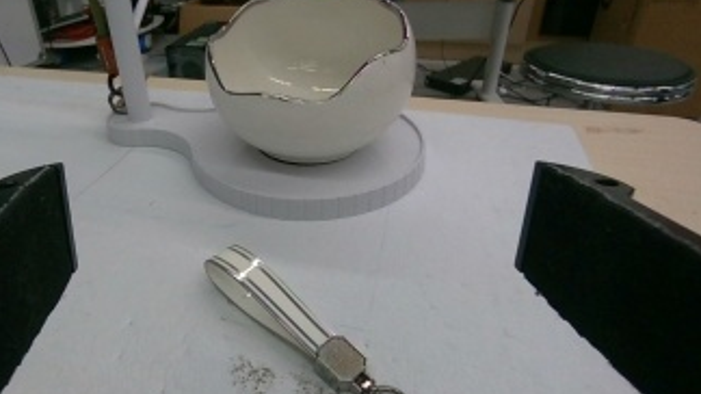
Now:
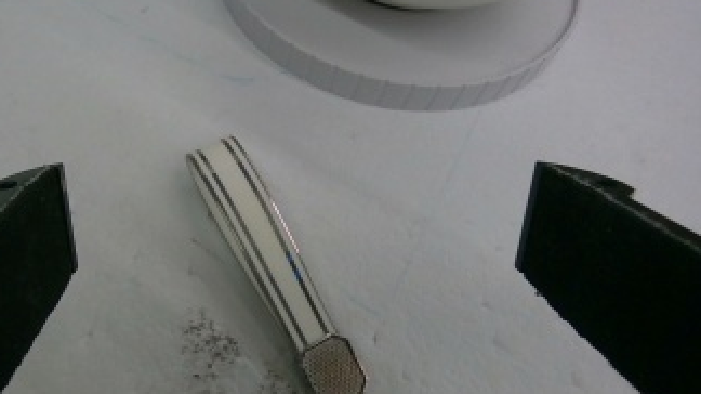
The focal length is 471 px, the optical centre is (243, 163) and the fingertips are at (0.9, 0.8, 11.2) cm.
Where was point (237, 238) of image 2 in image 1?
[252, 296]
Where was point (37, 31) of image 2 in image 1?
[80, 228]
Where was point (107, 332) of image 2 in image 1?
[175, 386]
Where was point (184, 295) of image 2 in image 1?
[225, 351]
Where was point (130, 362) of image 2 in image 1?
out of view
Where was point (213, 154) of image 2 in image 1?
[225, 255]
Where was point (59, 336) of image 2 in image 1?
out of view
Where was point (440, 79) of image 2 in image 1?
[355, 190]
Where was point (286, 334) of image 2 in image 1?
[303, 347]
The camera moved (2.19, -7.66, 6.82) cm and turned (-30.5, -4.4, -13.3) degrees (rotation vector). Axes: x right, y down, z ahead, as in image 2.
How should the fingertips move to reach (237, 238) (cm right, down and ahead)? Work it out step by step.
Match in image 1: (252, 296)
Lens distortion: small
Without the rotation = (252, 296) rotated by (30.5, 4.4, 13.3) degrees = (288, 44)
Shift in y = 44 − 238 = -194 px
Pixels from centre = 44 − 163 = -119 px
Depth = (focal length × move down − pixels from centre × move ahead) / shift = (471 × (-7.66) − (-119) × 6.82) / (-194) = (-3607.86 − (-811.58)) / (-194) = -2796.28 / (-194) = 14.4 cm
Right of the camera = (x − centre x) × depth / focal length = (237 − 243) × 14.4 / 471 = -0.2 cm
Down from the camera = (y − centre y) × depth / focal length = (238 − 163) × 14.4 / 471 = 2.3 cm
Offset = (right, down, depth) − fingertips = (-0.2, 2.3, 14.4) − (0.9, 0.8, 11.2) = (-1.1, 1.5, 3.2) cm
Is that point where the fingertips would close? no
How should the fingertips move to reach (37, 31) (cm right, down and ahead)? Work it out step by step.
Match in image 1: (80, 228)
Lens distortion: small
Without the rotation = (80, 228) rotated by (30.5, 4.4, 13.3) degrees = (127, -69)
Shift in y = -69 − 31 = -100 px
Pixels from centre = -69 − 163 = -232 px
Depth = (focal length × move down − pixels from centre × move ahead) / shift = (471 × (-7.66) − (-232) × 6.82) / (-100) = (-3607.86 − (-1582.24)) / (-100) = -2025.62 / (-100) = 20.3 cm
Right of the camera = (x − centre x) × depth / focal length = (37 − 243) × 20.3 / 471 = -8.9 cm
Down from the camera = (y − centre y) × depth / focal length = (31 − 163) × 20.3 / 471 = -5.7 cm
Offset = (right, down, depth) − fingertips = (-8.9, -5.7, 20.3) − (0.9, 0.8, 11.2) = (-9.8, -6.5, 9.1) cm
Is that point where the fingertips would close? no
